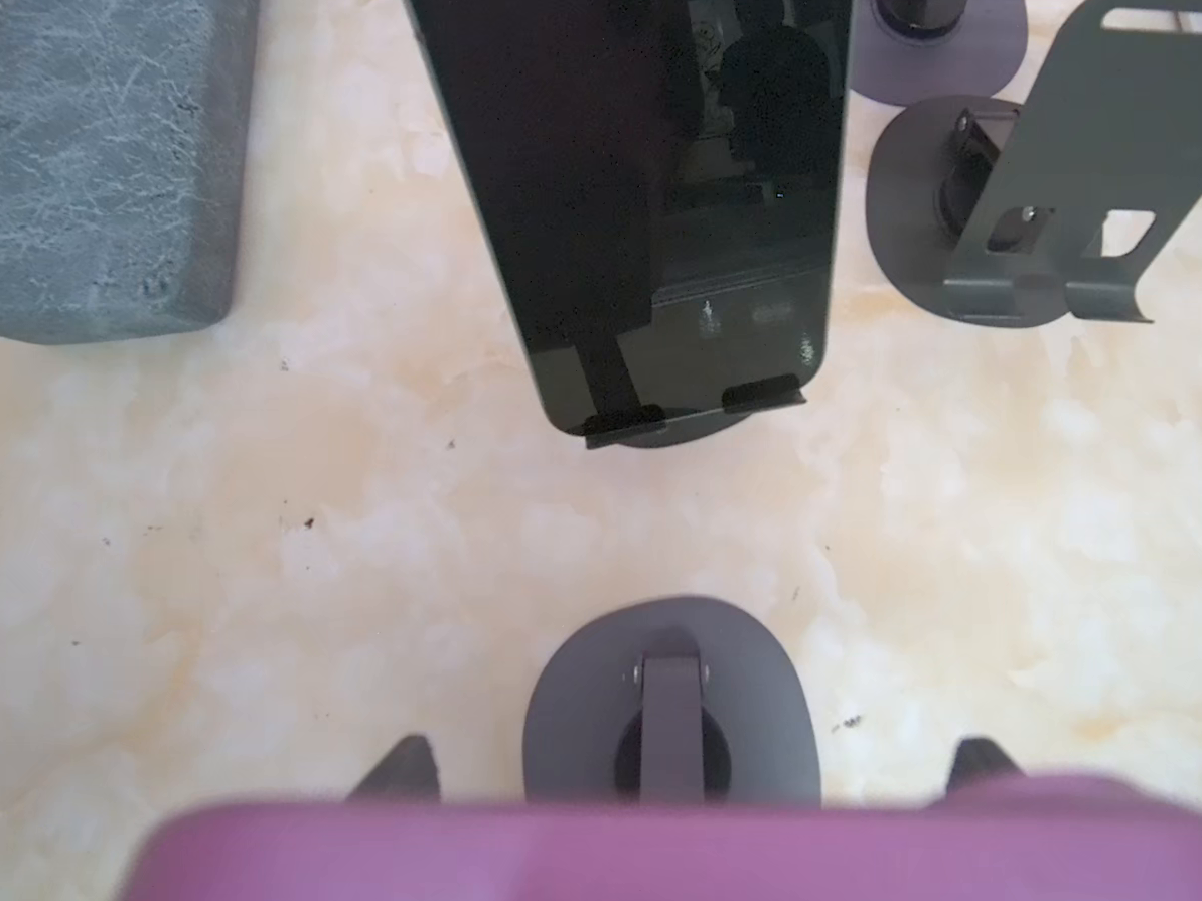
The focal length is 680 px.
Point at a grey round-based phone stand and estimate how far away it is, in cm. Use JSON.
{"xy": [664, 708], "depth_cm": 17.7}
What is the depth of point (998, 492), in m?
0.213
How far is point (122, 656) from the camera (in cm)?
19.5
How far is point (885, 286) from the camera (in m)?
0.229
